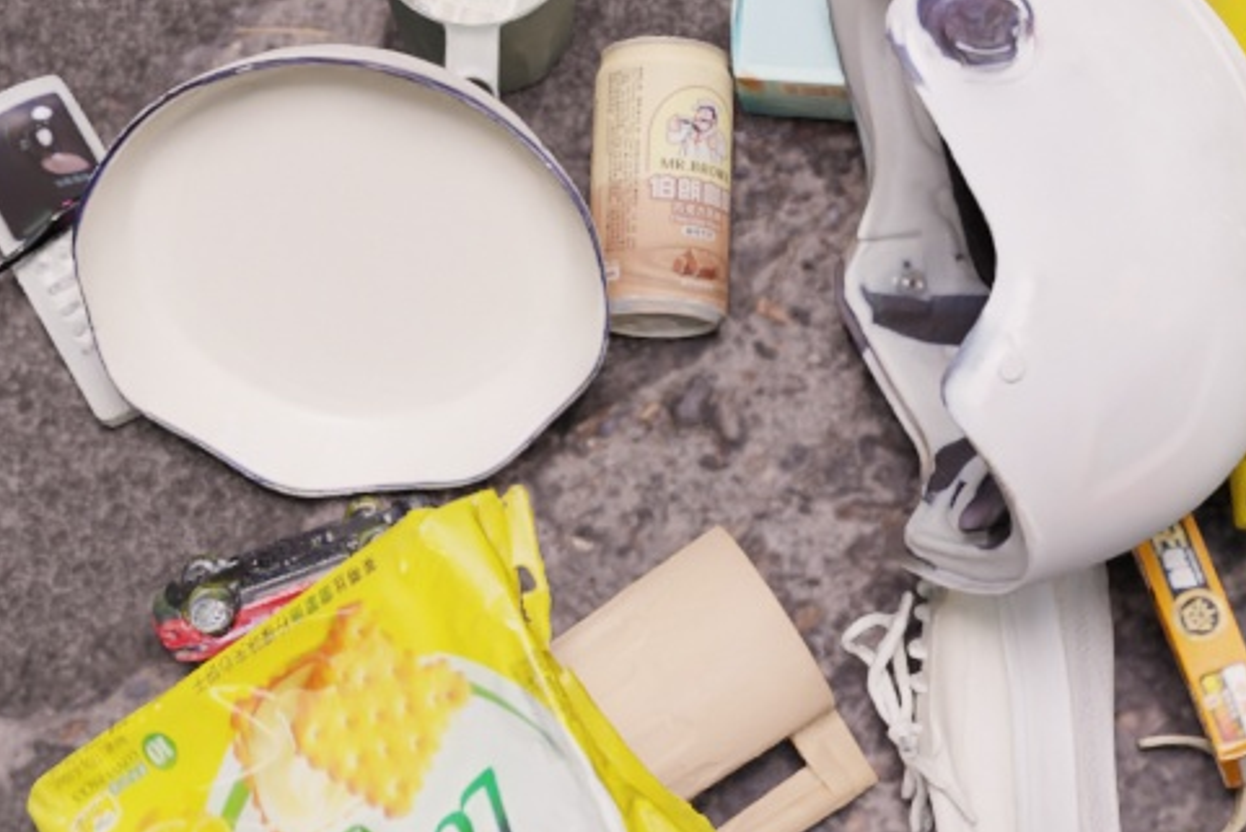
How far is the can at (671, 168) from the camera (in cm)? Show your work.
Edge pixels: (666, 37), (656, 338)
Real span: about 12.5 cm
Span in the image = sqrt((666 - 656)^2 + (338 - 37)^2) = 301 px
Focal length: about 2380 px
Distance from the camera = focal length * real span / span in the image = 2380 * 12.5 / 301 = 98.8 cm
